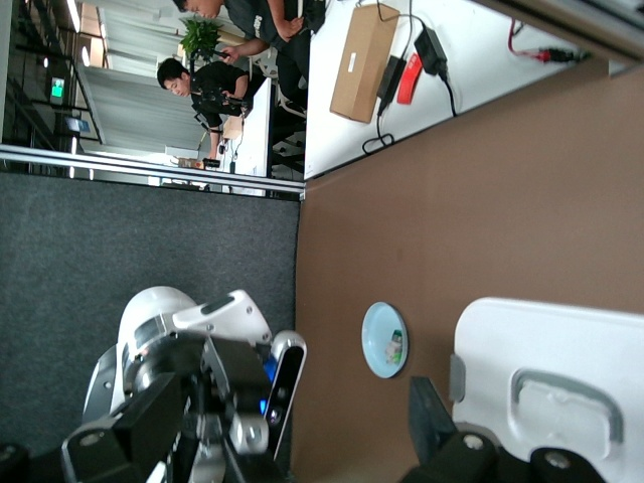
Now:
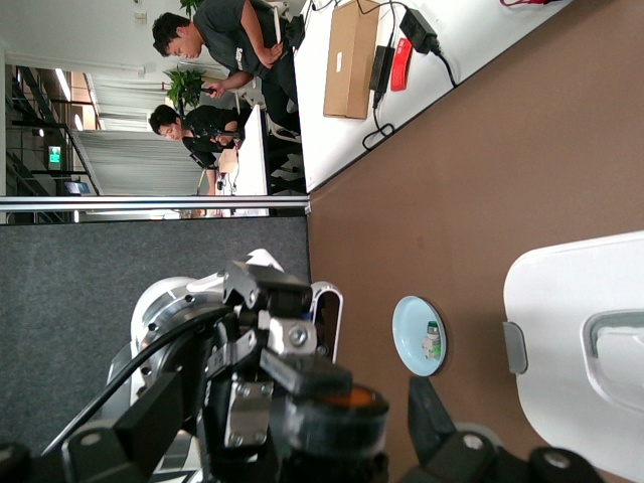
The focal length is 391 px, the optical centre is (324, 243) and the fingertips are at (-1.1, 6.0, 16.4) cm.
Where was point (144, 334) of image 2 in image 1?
[133, 356]
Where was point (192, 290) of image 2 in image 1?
[177, 325]
